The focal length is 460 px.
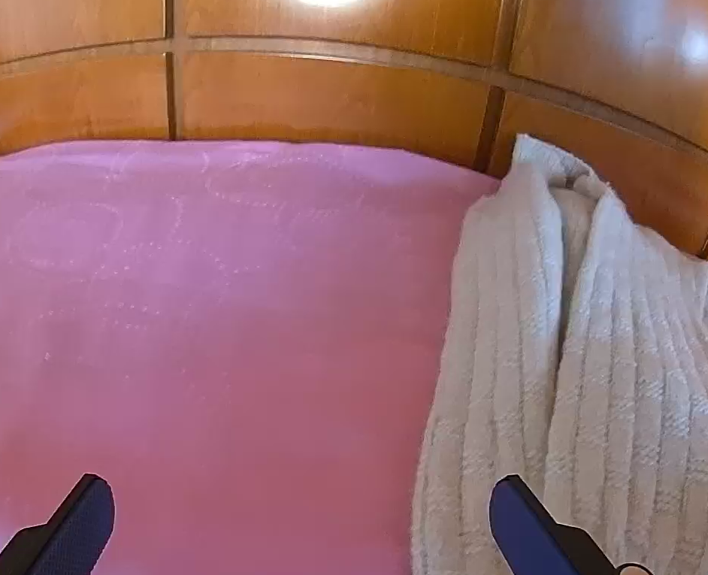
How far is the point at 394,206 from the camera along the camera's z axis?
42.5 centimetres

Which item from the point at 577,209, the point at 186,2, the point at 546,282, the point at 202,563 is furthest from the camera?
the point at 186,2

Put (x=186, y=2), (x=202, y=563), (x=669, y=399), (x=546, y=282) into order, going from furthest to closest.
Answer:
(x=186, y=2), (x=546, y=282), (x=669, y=399), (x=202, y=563)

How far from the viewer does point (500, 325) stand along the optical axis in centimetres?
28.5

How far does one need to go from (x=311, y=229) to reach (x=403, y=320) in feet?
0.397

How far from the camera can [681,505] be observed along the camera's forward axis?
0.159 metres

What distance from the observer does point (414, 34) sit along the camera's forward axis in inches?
19.46

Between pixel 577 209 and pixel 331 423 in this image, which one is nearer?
pixel 331 423

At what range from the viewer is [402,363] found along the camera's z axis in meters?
0.253

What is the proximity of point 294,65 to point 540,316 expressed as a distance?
426mm

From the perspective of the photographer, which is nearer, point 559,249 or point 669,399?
point 669,399

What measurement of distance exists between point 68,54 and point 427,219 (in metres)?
0.544

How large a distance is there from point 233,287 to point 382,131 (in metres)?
0.353

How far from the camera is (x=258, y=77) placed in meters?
0.534

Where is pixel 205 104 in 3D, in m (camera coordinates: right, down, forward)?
(-0.186, -0.245, 0.553)

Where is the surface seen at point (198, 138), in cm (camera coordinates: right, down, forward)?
(-20.2, -20.5, 57.5)

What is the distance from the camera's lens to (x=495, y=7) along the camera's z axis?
463mm

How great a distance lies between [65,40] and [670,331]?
76.4 centimetres

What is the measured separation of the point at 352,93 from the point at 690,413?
491 millimetres

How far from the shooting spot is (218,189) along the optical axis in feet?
1.355

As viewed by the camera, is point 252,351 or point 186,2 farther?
point 186,2

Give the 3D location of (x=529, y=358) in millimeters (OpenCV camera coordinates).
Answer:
(104, 39, 257)

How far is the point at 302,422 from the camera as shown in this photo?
21.1cm
